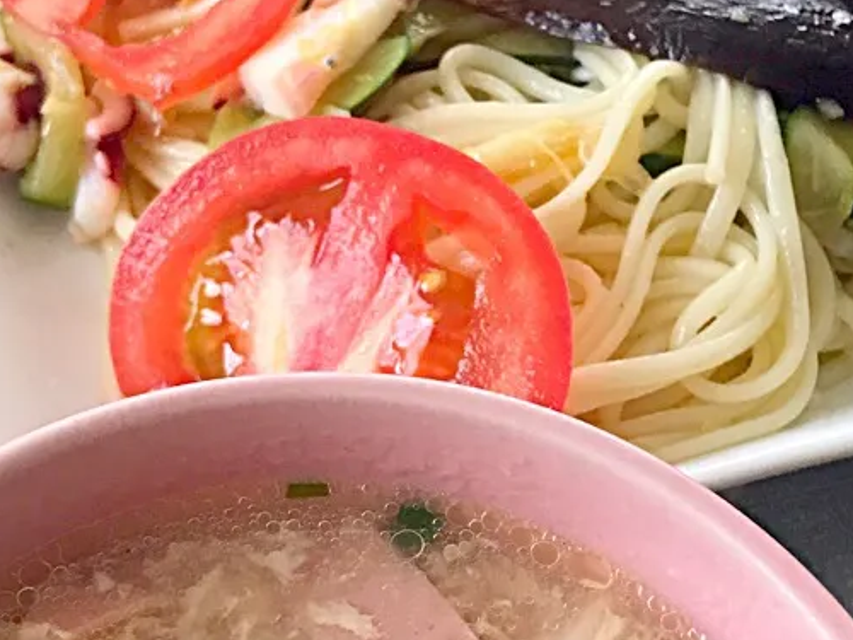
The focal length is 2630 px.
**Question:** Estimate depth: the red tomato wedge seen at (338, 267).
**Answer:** 0.358 m

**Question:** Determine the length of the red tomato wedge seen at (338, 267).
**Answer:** 0.060 m

